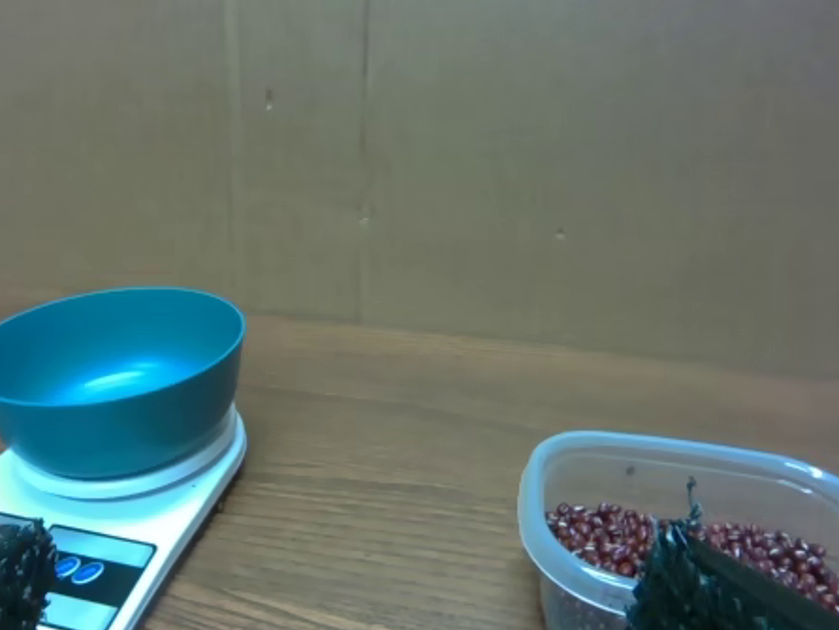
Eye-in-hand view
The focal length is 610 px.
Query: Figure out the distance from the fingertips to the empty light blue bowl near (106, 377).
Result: ~40 cm
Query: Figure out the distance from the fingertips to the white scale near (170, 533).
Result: ~27 cm
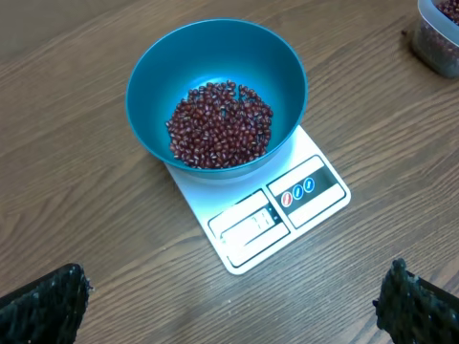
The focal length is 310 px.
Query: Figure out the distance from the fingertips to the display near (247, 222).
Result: ~23 cm
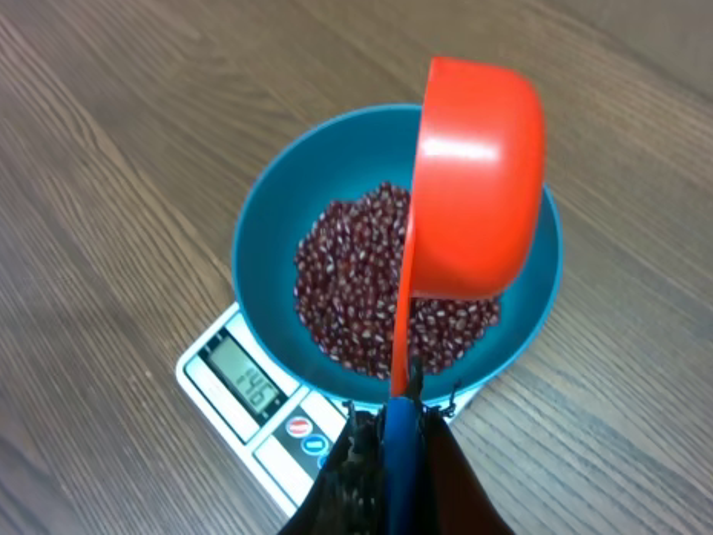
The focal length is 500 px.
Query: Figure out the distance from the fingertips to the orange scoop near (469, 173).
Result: ~6 cm
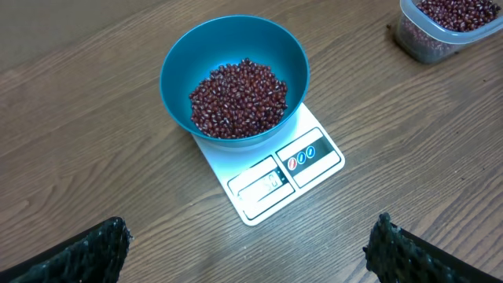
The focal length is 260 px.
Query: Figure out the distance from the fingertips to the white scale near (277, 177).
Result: ~23 cm
